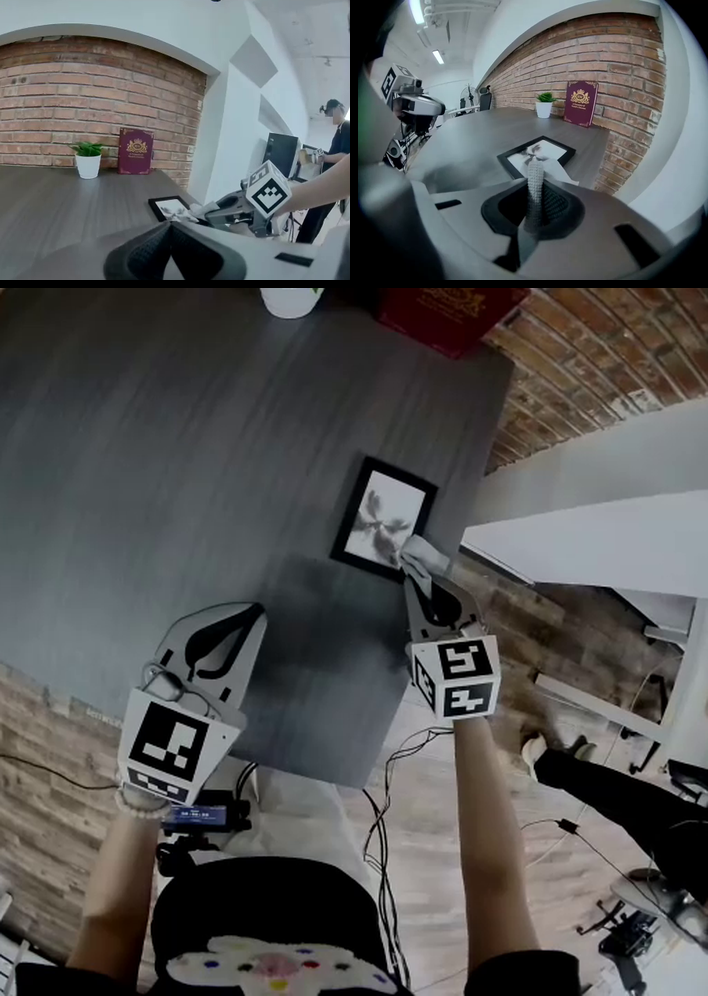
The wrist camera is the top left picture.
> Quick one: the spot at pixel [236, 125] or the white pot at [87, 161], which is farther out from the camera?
spot at pixel [236, 125]
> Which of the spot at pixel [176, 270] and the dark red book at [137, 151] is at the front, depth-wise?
spot at pixel [176, 270]
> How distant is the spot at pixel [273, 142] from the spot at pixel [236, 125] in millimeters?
834
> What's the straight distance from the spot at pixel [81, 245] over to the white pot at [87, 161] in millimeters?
330
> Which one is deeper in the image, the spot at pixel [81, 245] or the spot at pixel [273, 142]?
spot at pixel [273, 142]
